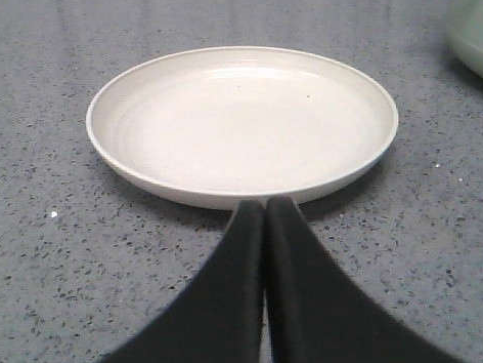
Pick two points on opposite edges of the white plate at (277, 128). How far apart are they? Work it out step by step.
Physical size: about 18.1 cm
Edge pixels: (87, 128), (396, 128)
Size in the image = 396 - 87 = 309 px
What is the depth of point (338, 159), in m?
0.309
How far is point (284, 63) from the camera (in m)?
0.408
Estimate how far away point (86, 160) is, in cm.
31.7
